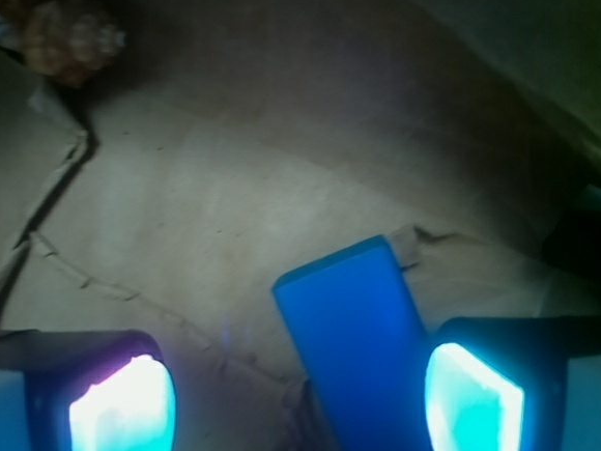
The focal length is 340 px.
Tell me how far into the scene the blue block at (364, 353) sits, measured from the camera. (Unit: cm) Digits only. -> 8.5
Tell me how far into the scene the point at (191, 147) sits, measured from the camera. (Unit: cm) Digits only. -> 11.0
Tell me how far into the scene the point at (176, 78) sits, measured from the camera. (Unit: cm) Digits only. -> 10.9
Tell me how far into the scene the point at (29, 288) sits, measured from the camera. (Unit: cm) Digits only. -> 10.5
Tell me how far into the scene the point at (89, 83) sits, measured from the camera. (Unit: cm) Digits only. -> 10.9
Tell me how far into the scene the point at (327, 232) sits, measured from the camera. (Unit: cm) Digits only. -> 10.7
